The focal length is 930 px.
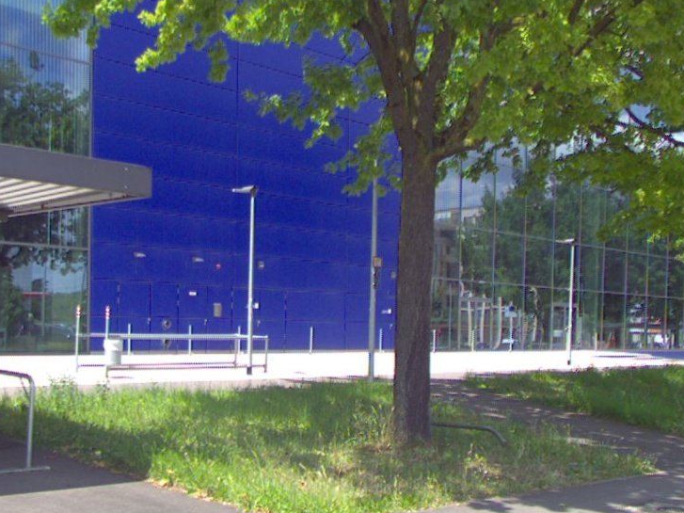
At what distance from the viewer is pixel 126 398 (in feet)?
43.7

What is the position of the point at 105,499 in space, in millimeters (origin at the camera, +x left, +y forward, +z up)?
(1873, 7152, -1853)

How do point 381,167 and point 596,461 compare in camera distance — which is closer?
point 596,461

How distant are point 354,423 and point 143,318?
52.3ft

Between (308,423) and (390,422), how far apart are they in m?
1.45

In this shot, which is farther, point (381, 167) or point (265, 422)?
point (381, 167)

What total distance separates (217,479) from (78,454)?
81.9 inches

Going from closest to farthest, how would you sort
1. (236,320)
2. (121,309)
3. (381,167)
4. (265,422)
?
1. (265,422)
2. (381,167)
3. (121,309)
4. (236,320)

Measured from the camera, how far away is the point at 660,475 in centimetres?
1047

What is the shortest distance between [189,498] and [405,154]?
5.60 meters

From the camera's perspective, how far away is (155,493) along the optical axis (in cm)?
746

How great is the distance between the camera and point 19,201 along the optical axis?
9.08 meters

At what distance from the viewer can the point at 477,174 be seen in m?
22.9

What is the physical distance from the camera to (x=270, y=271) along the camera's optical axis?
3206cm

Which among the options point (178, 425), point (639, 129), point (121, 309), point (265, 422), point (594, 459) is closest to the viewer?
point (178, 425)

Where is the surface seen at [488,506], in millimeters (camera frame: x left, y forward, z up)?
(-1241, 8064, -2060)

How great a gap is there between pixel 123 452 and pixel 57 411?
316 cm

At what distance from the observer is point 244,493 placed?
7357 mm

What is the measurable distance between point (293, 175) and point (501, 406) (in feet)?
57.6

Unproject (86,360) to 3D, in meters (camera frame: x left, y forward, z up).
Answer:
(6.66, 23.58, -2.58)

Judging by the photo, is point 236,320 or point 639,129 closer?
point 639,129

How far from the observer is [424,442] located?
11172mm

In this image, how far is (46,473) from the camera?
26.1 ft
